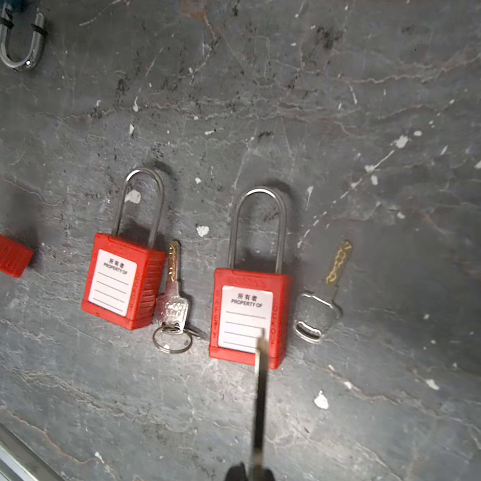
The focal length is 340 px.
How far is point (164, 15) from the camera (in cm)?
20.1
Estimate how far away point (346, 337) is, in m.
0.181
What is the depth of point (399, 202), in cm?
17.0
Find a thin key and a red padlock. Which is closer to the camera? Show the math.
Thin key: pixel (170, 303), depth ≈ 20.8 cm
Red padlock: pixel (248, 294), depth ≈ 17.5 cm
Depths: 17.5 < 20.8
Answer: red padlock
